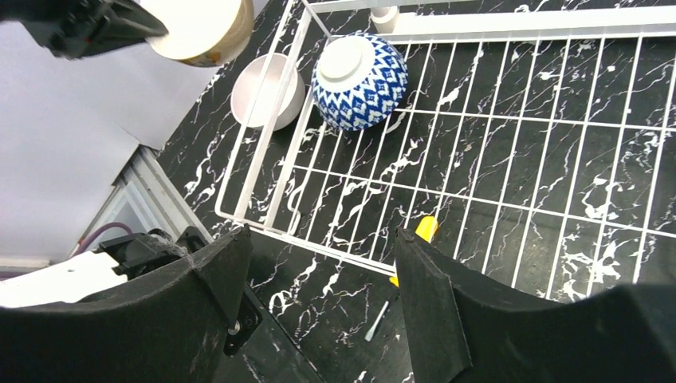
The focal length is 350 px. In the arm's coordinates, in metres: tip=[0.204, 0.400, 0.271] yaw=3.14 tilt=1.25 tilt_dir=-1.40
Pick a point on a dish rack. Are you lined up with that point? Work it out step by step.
Dish rack: pixel (536, 28)
Spot straight below the gripper: (438, 280)
Offset right in the picture ≈ 0.132 m
Offset up in the picture ≈ 0.240 m
Picture right, in the arm's axes = (cos(yaw), sin(yaw)) = (cos(3.14), sin(3.14)) = (-1.000, 0.002)
Picture up, in the arm's axes = (-sin(yaw), cos(yaw)) = (-0.002, -1.000)
Move = offset right × picture right + offset up × picture up = 0.132 × (-1.000, 0.002) + 0.240 × (-0.002, -1.000) = (-0.132, -0.240) m
Target = tip + move = (0.204, 0.400) + (-0.132, -0.240) = (0.072, 0.160) m
Distance to move = √((-0.132)² + (-0.240)²) = 0.274 m
Lined up (within 0.02 m)? 0.274 ≥ 0.02, so no
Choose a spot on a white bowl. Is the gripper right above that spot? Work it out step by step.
White bowl: pixel (242, 87)
Spot straight below the gripper: (438, 280)
Offset right in the picture ≈ -0.237 m
Offset up in the picture ≈ 0.281 m
Picture right, in the arm's axes = (cos(yaw), sin(yaw)) = (cos(3.14), sin(3.14)) = (-1.000, 0.002)
Picture up, in the arm's axes = (-sin(yaw), cos(yaw)) = (-0.002, -1.000)
Move = offset right × picture right + offset up × picture up = -0.237 × (-1.000, 0.002) + 0.281 × (-0.002, -1.000) = (0.236, -0.281) m
Target = tip + move = (0.204, 0.400) + (0.236, -0.281) = (0.440, 0.119) m
Distance to move = √(0.236² + (-0.281)²) = 0.367 m
Lined up (within 0.02 m)? 0.367 ≥ 0.02, so no
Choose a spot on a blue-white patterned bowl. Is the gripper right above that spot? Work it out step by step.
Blue-white patterned bowl: pixel (359, 73)
Spot straight below the gripper: (438, 280)
Offset right in the picture ≈ -0.038 m
Offset up in the picture ≈ 0.201 m
Picture right, in the arm's axes = (cos(yaw), sin(yaw)) = (cos(3.14), sin(3.14)) = (-1.000, 0.002)
Picture up, in the arm's axes = (-sin(yaw), cos(yaw)) = (-0.002, -1.000)
Move = offset right × picture right + offset up × picture up = -0.038 × (-1.000, 0.002) + 0.201 × (-0.002, -1.000) = (0.038, -0.201) m
Target = tip + move = (0.204, 0.400) + (0.038, -0.201) = (0.242, 0.199) m
Distance to move = √(0.038² + (-0.201)²) = 0.205 m
Lined up (within 0.02 m)? 0.205 ≥ 0.02, so no
